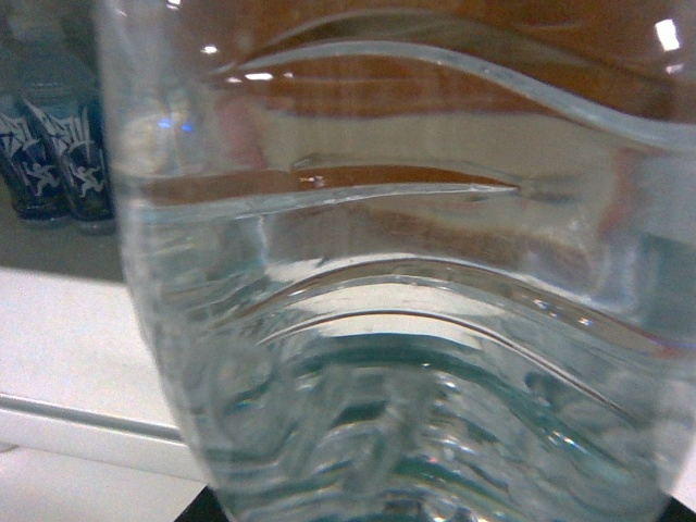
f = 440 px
The nearer to the camera, of point (77, 85) and point (94, 429), is point (94, 429).
The camera depth at point (64, 406) is 29.4 cm.
The direct distance between point (144, 397) and point (65, 119) works out to 28.9 cm.
